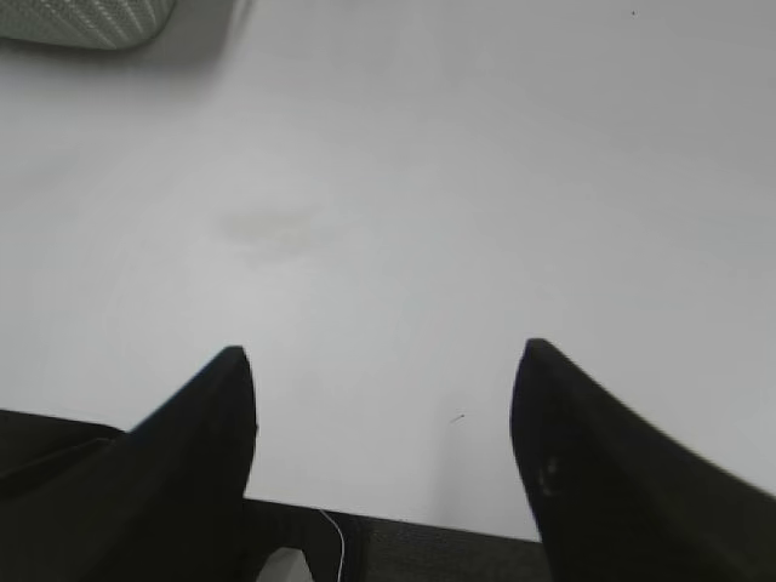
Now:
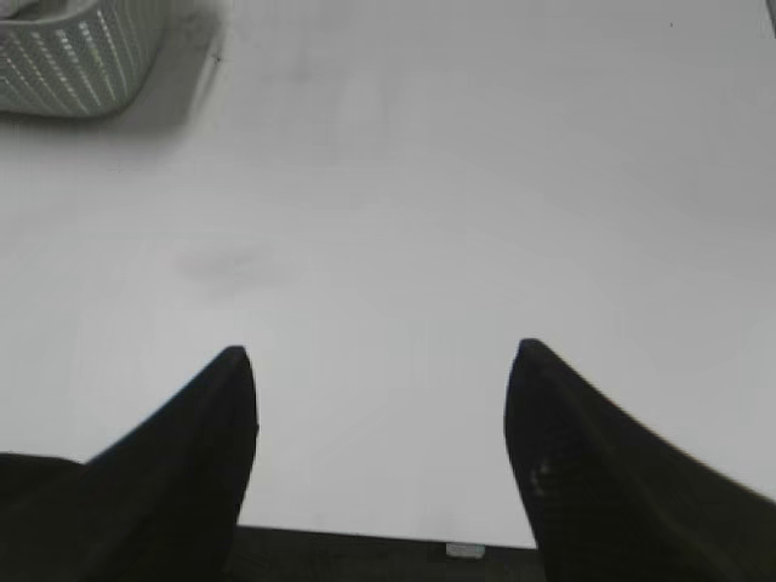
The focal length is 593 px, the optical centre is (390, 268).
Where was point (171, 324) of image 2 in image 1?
[208, 298]
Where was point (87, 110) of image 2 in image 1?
[111, 42]
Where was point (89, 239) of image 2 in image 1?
[120, 197]
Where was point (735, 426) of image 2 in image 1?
out of view
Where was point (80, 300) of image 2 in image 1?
[114, 265]
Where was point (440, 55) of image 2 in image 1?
out of view
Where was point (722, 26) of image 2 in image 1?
out of view
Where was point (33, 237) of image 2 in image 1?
[62, 191]
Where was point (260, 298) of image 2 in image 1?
[300, 275]
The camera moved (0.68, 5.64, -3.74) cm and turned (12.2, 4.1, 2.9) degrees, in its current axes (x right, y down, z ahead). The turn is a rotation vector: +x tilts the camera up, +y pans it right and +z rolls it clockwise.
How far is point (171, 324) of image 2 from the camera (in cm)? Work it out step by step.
In image 1: (208, 298)
Lens distortion: small
Without the rotation = (208, 298) rotated by (-12.2, -4.1, -2.9) degrees = (158, 442)
Shift in y = 442 - 324 = 118 px
Pixels from centre = 442 - 268 = 174 px
Depth = (focal length × move down - pixels from centre × move ahead) / shift = (593 × 5.64 - 174 × (-3.74)) / 118 = (3344.52 - (-650.76)) / 118 = 3995.28 / 118 = 33.9 cm
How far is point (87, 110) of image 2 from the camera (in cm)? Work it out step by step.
In image 1: (111, 42)
Lens distortion: small
Without the rotation = (111, 42) rotated by (-12.2, -4.1, -2.9) degrees = (66, 187)
Shift in y = 187 - 110 = 77 px
Pixels from centre = 187 - 268 = -81 px
Depth = (focal length × move down - pixels from centre × move ahead) / shift = (593 × 5.64 - (-81) × (-3.74)) / 77 = (3344.52 - 302.94) / 77 = 3041.58 / 77 = 39.5 cm
